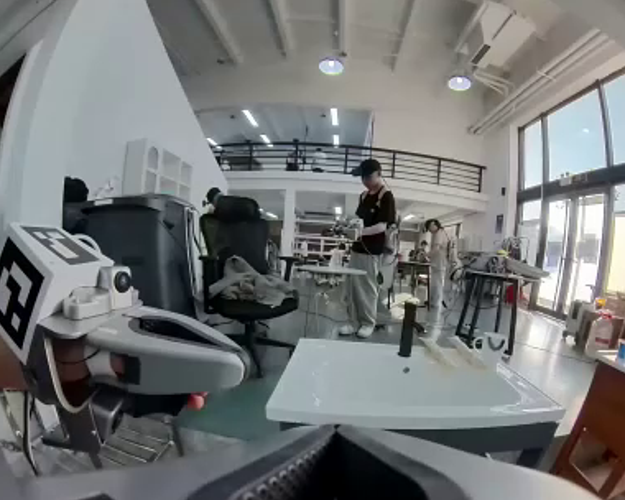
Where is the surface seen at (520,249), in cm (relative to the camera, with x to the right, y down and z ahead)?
(431.6, -21.9, 423.9)

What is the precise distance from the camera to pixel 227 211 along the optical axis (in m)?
1.79

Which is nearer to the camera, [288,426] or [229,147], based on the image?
[288,426]

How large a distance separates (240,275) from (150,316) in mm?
1520

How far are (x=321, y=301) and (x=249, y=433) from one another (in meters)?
2.73

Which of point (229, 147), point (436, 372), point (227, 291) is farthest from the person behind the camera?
point (229, 147)

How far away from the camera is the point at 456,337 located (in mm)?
776

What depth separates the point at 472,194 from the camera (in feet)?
19.20

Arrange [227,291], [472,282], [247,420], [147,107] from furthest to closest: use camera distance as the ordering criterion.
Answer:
[147,107] > [472,282] > [227,291] > [247,420]

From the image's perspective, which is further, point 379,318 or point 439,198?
point 439,198

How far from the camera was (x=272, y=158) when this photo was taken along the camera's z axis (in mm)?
7121

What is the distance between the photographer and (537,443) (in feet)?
1.06

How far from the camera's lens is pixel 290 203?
6561 millimetres

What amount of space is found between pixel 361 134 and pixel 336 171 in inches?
68.36

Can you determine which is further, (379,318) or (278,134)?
(278,134)

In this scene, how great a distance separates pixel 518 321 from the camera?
3.02m

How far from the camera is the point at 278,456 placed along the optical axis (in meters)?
0.07

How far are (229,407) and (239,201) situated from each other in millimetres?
1377

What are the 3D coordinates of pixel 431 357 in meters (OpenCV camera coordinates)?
(0.384, 0.337, 0.689)

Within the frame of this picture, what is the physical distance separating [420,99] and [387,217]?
6189mm

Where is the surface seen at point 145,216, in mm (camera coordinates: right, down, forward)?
(-870, -205, 1222)

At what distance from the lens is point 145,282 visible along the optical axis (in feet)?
3.96

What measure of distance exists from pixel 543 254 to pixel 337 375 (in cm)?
559.0
